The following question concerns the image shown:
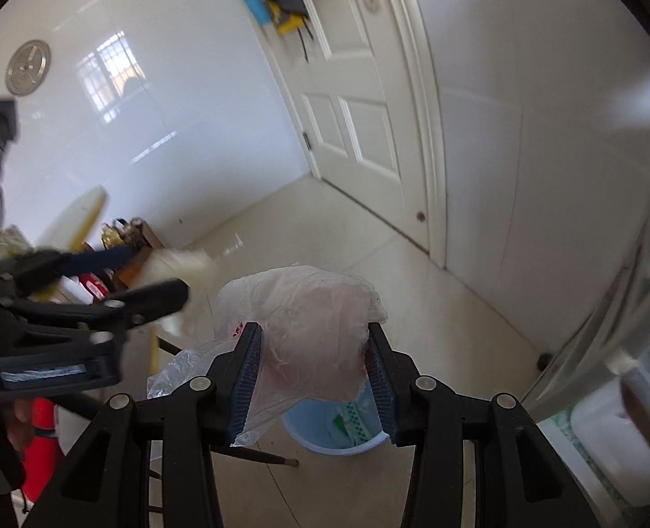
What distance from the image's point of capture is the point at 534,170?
0.350 m

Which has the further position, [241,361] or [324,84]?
[324,84]

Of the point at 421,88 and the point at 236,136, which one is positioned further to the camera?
the point at 236,136

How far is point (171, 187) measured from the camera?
1.142m

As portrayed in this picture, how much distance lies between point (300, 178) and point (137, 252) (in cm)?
91.4

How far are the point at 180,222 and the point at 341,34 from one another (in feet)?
3.675

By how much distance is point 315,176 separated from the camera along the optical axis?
4.651ft

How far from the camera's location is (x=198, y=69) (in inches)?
35.30

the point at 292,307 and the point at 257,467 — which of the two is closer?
the point at 292,307

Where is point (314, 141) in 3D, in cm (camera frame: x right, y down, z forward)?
(-4.4, -55.6, 118.9)

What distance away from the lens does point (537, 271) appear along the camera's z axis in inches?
18.01

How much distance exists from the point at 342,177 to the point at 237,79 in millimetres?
665

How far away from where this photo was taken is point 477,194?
0.523 metres

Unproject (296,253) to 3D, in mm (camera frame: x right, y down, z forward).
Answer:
(-110, -41, 1071)

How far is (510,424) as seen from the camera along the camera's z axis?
0.182 feet

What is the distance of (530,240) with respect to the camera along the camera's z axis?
0.439m

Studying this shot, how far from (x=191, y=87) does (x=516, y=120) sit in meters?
1.193

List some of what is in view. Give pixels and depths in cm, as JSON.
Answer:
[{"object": "crumpled plastic bag", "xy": [313, 331], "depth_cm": 12.1}, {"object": "blue bin", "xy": [336, 431], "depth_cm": 58.3}]
